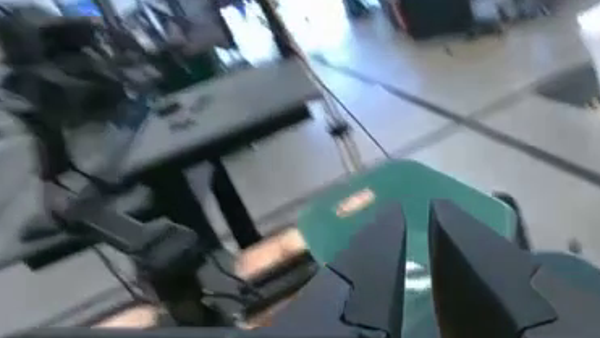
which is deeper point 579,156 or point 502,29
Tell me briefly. Checking point 579,156 against point 502,29, the farther from the camera turns out to be point 502,29.
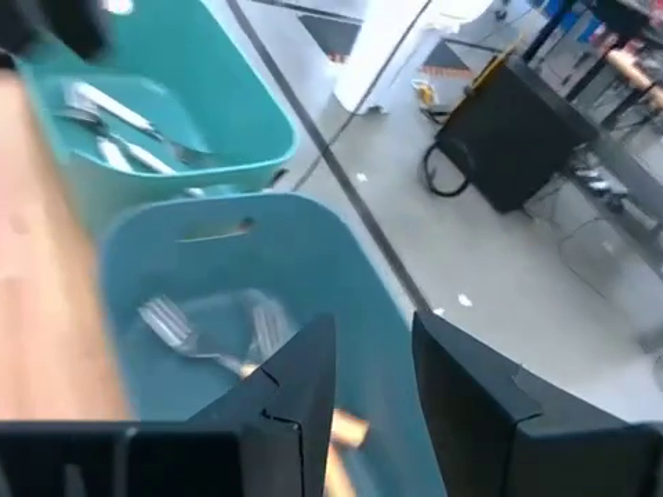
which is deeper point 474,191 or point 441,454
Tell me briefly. Checking point 474,191 against point 441,454, the farther from the camera turns out to be point 474,191.
